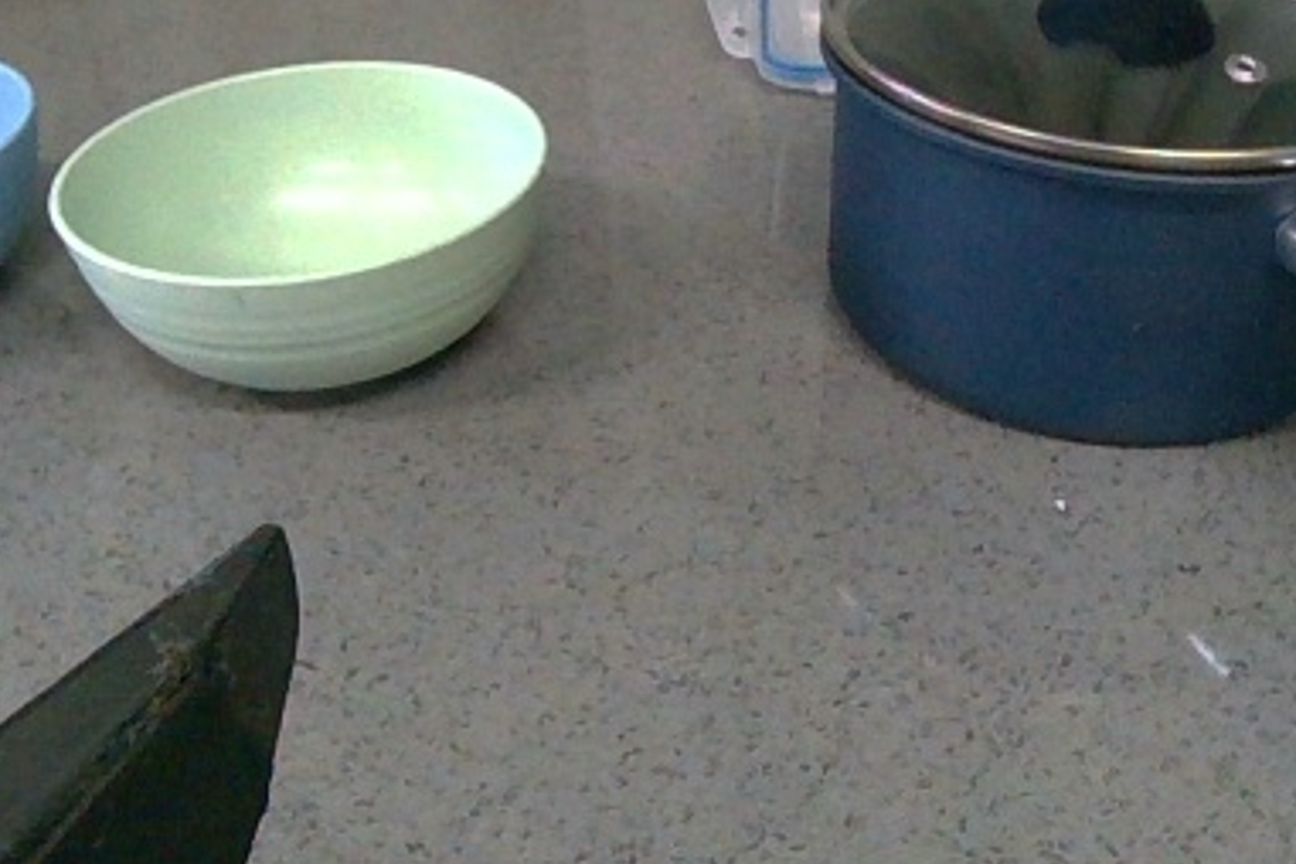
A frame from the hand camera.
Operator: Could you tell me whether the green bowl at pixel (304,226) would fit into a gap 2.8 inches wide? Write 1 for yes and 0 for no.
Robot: 0
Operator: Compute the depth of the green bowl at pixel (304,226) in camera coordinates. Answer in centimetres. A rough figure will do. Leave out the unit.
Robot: 43
